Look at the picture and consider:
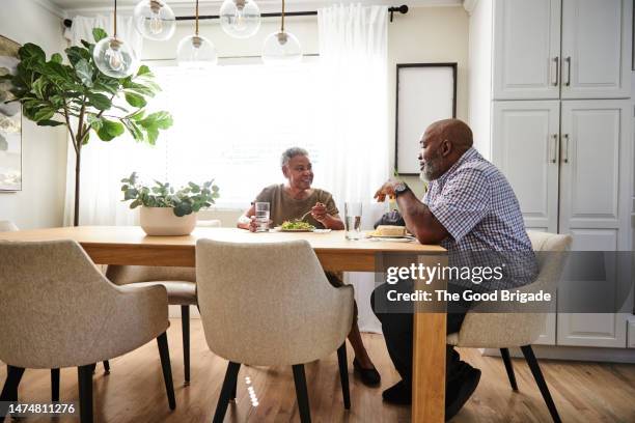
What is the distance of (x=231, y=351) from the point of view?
1.41 metres

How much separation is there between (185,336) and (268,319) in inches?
42.1

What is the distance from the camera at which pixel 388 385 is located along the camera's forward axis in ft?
7.20

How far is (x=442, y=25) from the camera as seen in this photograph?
3.31 metres

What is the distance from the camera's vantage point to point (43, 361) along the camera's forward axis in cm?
140

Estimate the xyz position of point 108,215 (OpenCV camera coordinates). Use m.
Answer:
(-1.76, 0.03, 3.56)

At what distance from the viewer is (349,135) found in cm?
326

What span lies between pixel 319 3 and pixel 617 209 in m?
2.56

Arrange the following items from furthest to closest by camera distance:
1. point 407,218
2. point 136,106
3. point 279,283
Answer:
point 136,106 > point 407,218 > point 279,283

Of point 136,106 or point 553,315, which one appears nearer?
point 553,315

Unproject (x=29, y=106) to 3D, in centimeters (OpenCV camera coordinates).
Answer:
(-199, -73, 293)

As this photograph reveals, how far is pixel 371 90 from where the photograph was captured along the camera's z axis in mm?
3240

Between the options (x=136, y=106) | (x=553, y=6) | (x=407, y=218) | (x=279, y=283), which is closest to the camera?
(x=279, y=283)

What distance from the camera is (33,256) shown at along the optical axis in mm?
1319

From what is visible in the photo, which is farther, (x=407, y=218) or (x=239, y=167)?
(x=239, y=167)

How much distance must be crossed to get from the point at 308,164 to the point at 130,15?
2.23 metres

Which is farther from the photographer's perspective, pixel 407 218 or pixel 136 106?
pixel 136 106

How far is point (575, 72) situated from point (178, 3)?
295 centimetres

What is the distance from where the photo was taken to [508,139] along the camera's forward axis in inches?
103

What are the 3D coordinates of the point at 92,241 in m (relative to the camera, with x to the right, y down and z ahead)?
(-0.86, 0.11, 1.62)

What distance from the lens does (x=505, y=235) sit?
1718 millimetres

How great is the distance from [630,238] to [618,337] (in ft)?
1.97

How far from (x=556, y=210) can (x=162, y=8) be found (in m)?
2.44
